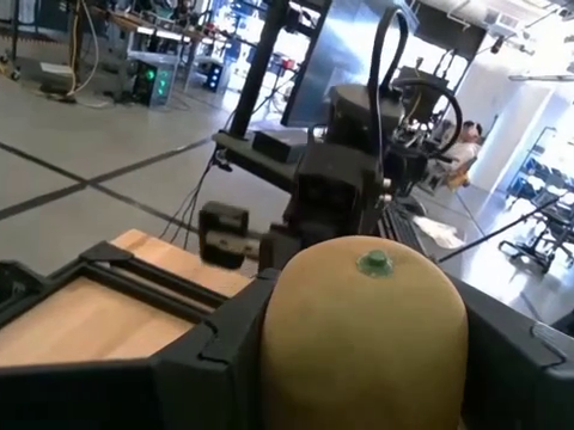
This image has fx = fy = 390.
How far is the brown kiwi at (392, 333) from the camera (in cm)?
7.8
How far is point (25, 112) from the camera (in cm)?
315.7
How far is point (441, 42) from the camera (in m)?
4.987
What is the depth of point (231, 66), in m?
5.581
